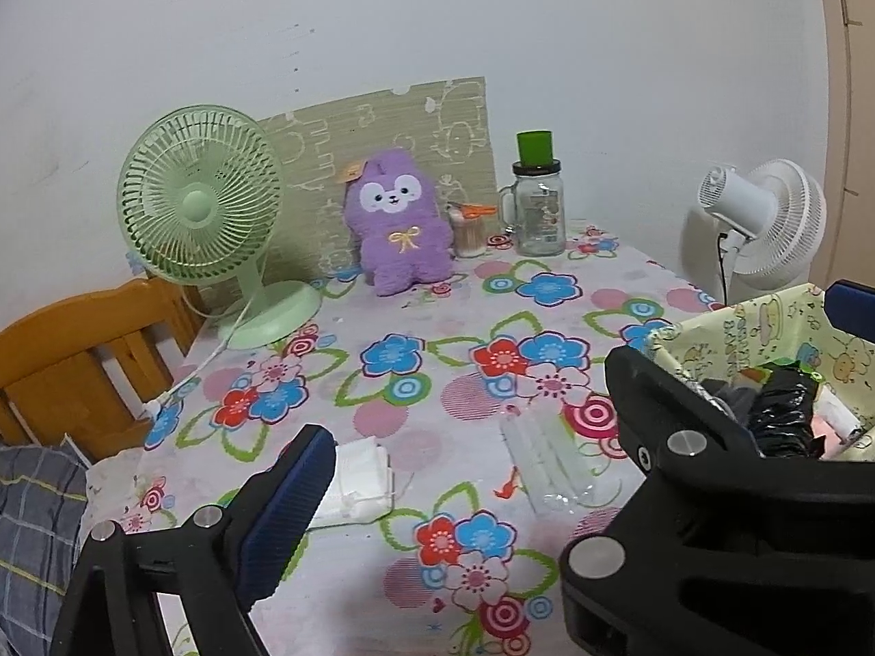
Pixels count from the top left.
(1) Would you say the white fan at (769, 217) is farther from the viewer than the green desk fan at (204, 204), or closer to the viewer?
A: farther B: closer
Solution: A
(2) To get to the small jar, must the white fan at (769, 217) move right or left in the picture?
A: right B: left
Solution: B
(3) For the white fan at (769, 217) to end up at the purple plush toy, does it shift right or left?
A: left B: right
Solution: A
(4) To put the white fan at (769, 217) where the folded white cloth at (358, 478) is, should it go right or left in the photo?
A: right B: left
Solution: B
(5) Does the folded white cloth at (358, 478) lie farther from the camera than the white fan at (769, 217), or closer to it?
A: closer B: farther
Solution: A
(6) Looking at the picture, would you say the small jar is left or right of the green desk fan at (204, 204)?
A: left B: right
Solution: B
(7) With respect to the image's vertical axis, is the folded white cloth at (358, 478) displaced down or up from the green desk fan at (204, 204)?
A: up B: down
Solution: B
